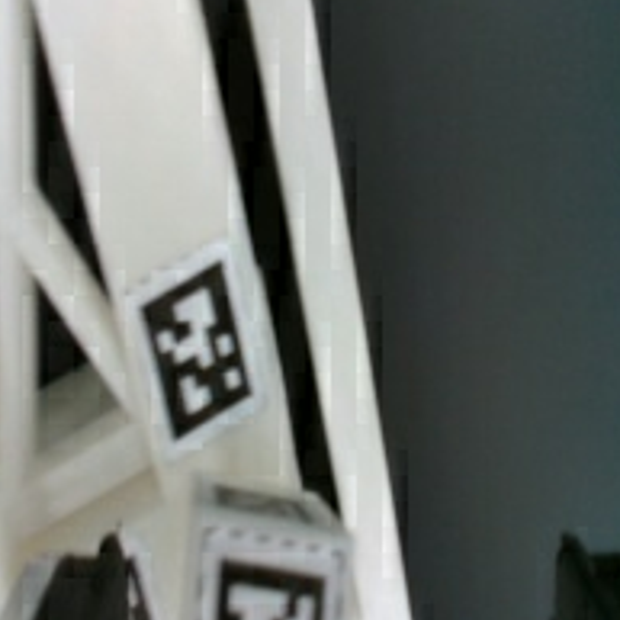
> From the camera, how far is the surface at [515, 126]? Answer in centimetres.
Approx. 22.9 centimetres
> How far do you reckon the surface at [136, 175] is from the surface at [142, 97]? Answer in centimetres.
Approx. 0.9 centimetres
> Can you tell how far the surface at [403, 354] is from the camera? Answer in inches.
Approx. 9.3 inches
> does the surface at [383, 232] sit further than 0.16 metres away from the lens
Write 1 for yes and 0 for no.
1
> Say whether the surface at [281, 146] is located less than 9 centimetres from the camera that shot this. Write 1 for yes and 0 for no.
0
